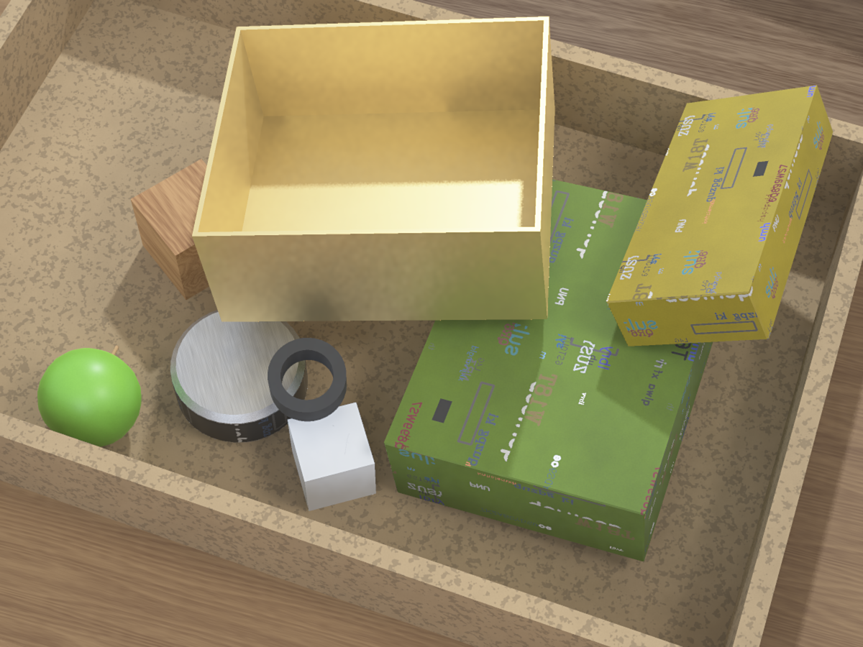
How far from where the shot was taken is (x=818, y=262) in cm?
108.4

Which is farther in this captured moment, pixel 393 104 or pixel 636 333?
pixel 393 104

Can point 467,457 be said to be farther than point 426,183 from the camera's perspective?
No

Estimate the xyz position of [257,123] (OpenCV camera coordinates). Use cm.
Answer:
(-11.7, -13.4, 106.4)

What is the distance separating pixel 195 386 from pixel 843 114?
57.75 inches

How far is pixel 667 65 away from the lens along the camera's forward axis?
226.7cm

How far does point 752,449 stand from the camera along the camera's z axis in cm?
101.2

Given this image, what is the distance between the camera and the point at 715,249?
92.7 centimetres

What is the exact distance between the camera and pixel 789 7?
7.623 feet

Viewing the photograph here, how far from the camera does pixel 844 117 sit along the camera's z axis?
7.289ft

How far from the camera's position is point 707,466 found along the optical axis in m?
1.01

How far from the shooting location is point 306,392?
1022mm

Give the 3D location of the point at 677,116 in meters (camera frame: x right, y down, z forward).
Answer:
(0.168, -0.142, 1.088)

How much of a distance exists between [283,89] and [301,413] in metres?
0.24

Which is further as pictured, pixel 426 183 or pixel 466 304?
pixel 426 183

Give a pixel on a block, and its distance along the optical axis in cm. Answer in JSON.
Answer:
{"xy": [333, 458], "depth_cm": 95.8}

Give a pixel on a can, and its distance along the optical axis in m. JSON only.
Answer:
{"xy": [233, 377], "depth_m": 0.995}

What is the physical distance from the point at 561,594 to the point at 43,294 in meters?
0.40

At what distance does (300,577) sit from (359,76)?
1.081 ft
